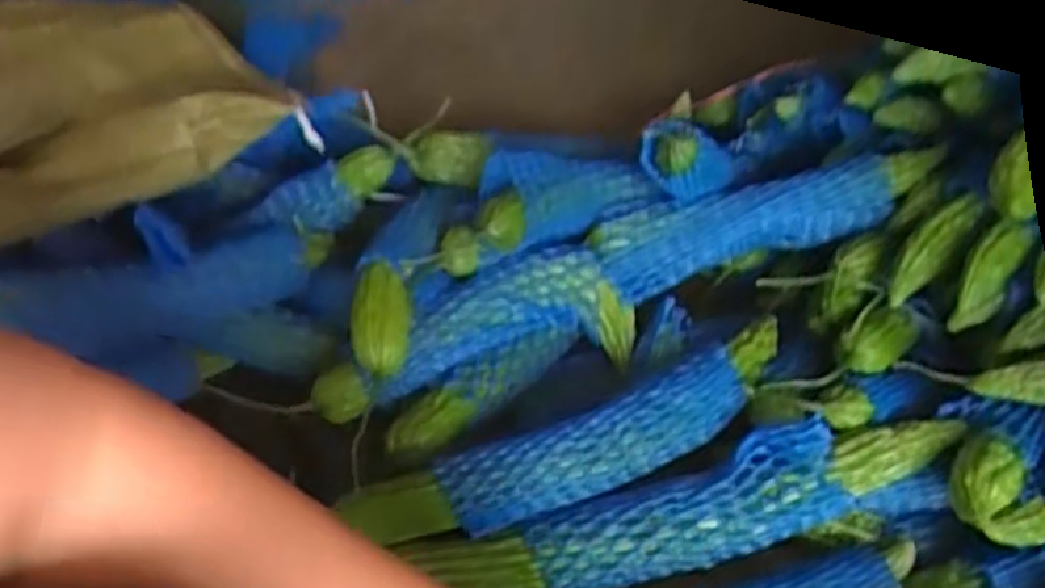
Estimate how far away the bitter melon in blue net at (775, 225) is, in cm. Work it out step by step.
Opposite edges: (603, 268), (942, 157)
Actual size ≈ 29.4 cm
Apparent size = √((942 - 603)² + (268 - 157)²) = 357 px
Focal length ≈ 910 px
Depth = focal length · actual size / apparent size = 910 · 29.4 / 357 = 74.9 cm
